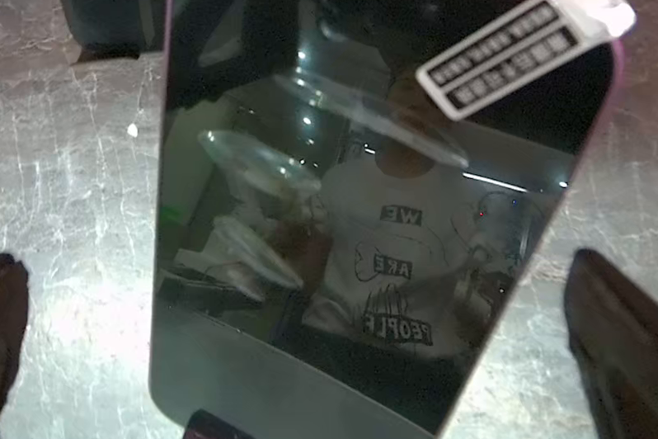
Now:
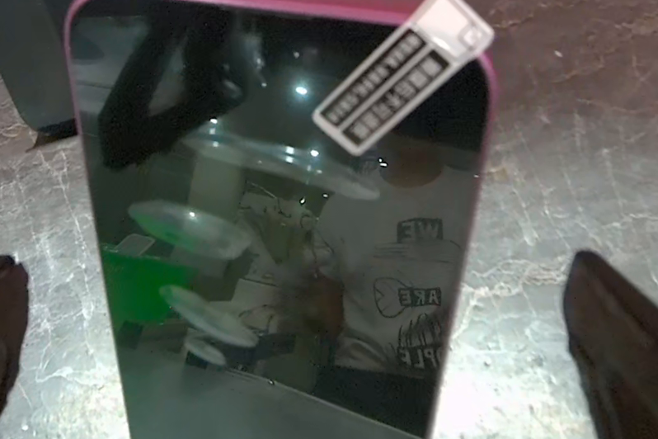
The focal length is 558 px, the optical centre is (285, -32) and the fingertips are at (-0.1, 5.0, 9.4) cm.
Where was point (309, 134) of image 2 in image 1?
[391, 94]
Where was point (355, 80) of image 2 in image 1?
[473, 43]
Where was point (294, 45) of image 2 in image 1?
out of view
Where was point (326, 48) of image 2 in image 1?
[442, 7]
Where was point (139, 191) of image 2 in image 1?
[216, 118]
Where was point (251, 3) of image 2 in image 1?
out of view
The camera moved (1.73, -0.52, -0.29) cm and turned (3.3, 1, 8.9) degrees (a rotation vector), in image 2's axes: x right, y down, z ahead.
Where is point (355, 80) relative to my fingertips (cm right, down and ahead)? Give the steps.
In image 1: (473, 43)
Lens distortion: small
Without the rotation = (473, 43) rotated by (-3.3, -1, -8.9) degrees = (476, 46)
Disparity in x = 476 - 355 = 121 px
Pixels from centre = 476 - 285 = 191 px
Depth = (focal length * move right - pixels from centre * move ahead) / disparity = (558 * 1.73 - 191 * (-0.29)) / 121 = (965.34 - (-55.39)) / 121 = 1020.73 / 121 = 8.4 cm
Right of the camera = (x - centre x) * depth / focal length = (355 - 285) * 8.4 / 558 = 1.1 cm
Down from the camera = (y - centre y) * depth / focal length = (80 - (-32)) * 8.4 / 558 = 1.7 cm
From the fingertips = (right, down, depth) - fingertips = (1.1, 1.7, 8.4) - (-0.1, 5.0, 9.4) = (1.2, -3.3, -1.0) cm
Between the fingers? no
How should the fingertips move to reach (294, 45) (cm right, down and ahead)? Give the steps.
In image 1: out of view, so can't triangulate
Estimated depth ≈ 8.6 cm
Right of the camera = (x - centre x) * depth / focal length = (294 - 285) * 8.6 / 558 = 0.1 cm
Down from the camera = (y - centre y) * depth / focal length = (45 - (-32)) * 8.6 / 558 = 1.2 cm
From the fingertips = (right, down, depth) - fingertips = (0.1, 1.2, 8.6) - (-0.1, 5.0, 9.4) = (0.2, -3.8, -0.8) cm
Between the fingers? no
